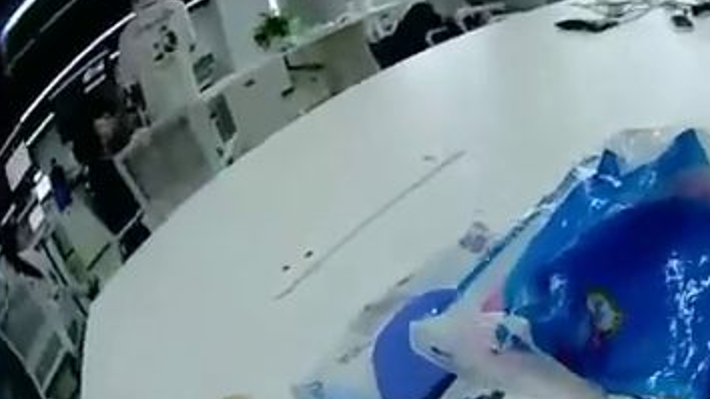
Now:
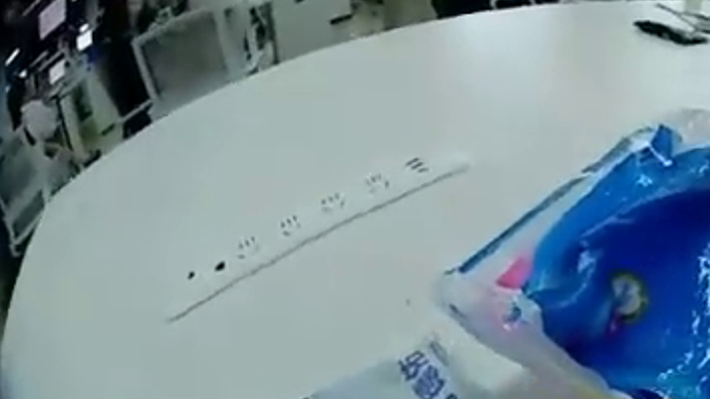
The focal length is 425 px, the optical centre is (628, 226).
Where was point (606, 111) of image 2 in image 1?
[547, 95]
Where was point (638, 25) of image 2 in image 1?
[559, 25]
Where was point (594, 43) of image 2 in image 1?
[524, 54]
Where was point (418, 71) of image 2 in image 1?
[399, 106]
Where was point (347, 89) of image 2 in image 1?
[350, 132]
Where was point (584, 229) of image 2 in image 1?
moved
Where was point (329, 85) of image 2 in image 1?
[333, 133]
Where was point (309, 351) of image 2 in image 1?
[396, 267]
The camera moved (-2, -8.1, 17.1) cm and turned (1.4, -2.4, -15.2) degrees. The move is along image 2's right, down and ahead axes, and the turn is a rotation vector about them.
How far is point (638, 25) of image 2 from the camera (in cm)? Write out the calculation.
Same point in image 1: (559, 25)
Lens distortion: too large to triangulate
Depth ≈ 84.9 cm
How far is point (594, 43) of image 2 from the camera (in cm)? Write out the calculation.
Same point in image 1: (524, 54)
Lens distortion: too large to triangulate
Depth ≈ 71.1 cm
